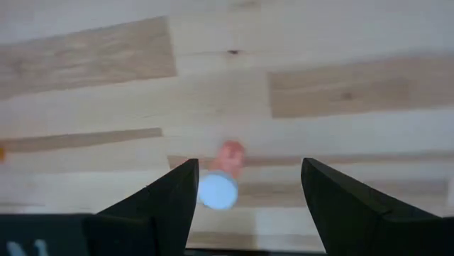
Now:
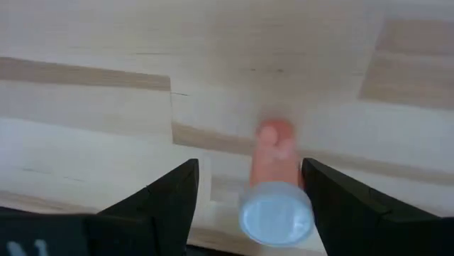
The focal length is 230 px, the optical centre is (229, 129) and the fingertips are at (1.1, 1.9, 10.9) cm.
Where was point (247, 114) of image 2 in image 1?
[212, 141]
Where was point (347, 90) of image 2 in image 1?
[263, 114]
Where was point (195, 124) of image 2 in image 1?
[182, 153]
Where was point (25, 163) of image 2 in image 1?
[70, 203]
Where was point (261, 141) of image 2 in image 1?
[222, 156]
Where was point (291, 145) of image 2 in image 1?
[240, 156]
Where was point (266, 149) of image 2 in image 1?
[224, 161]
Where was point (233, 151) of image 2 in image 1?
[209, 167]
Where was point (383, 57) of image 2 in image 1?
[276, 92]
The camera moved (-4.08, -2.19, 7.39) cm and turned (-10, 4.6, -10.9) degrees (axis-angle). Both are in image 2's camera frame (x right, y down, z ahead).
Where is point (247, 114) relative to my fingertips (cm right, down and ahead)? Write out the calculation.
In image 1: (212, 141)
Lens distortion: small
Without the rotation = (212, 141) rotated by (10, -4.6, 10.9) degrees = (195, 96)
Parallax in x = 195 − 247 = -52 px
Pixels from centre = 195 − 229 = -34 px
Depth = (focal length × move right − pixels from centre × move ahead) ÷ parallax = (230 × (-4.08) − (-34) × 7.39) ÷ (-52) = (-938.4 − (-251.26)) ÷ (-52) = -687.14 ÷ (-52) = 13.2 cm
Right of the camera = (x − centre x) × depth ÷ focal length = (247 − 229) × 13.2 ÷ 230 = 1.0 cm
Down from the camera = (y − centre y) × depth ÷ focal length = (114 − 129) × 13.2 ÷ 230 = -0.9 cm
Offset = (right, down, depth) − fingertips = (1.0, -0.9, 13.2) − (1.1, 1.9, 10.9) = (-0.1, -2.8, 2.3) cm
If I closed now, would that point be between the fingertips? no
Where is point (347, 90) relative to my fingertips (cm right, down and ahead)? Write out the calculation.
In image 1: (263, 114)
Lens distortion: small
Without the rotation = (263, 114) rotated by (10, -4.6, 10.9) degrees = (251, 78)
Parallax in x = 251 − 347 = -96 px
Pixels from centre = 251 − 229 = 22 px
Depth = (focal length × move right − pixels from centre × move ahead) ÷ parallax = (230 × (-4.08) − 22 × 7.39) ÷ (-96) = (-938.4 − 162.58) ÷ (-96) = -1100.98 ÷ (-96) = 11.5 cm
Right of the camera = (x − centre x) × depth ÷ focal length = (347 − 229) × 11.5 ÷ 230 = 5.9 cm
Down from the camera = (y − centre y) × depth ÷ focal length = (90 − 129) × 11.5 ÷ 230 = -1.9 cm
Offset = (right, down, depth) − fingertips = (5.9, -1.9, 11.5) − (1.1, 1.9, 10.9) = (4.8, -3.8, 0.6) cm
If I closed now, would that point be between the fingertips? no
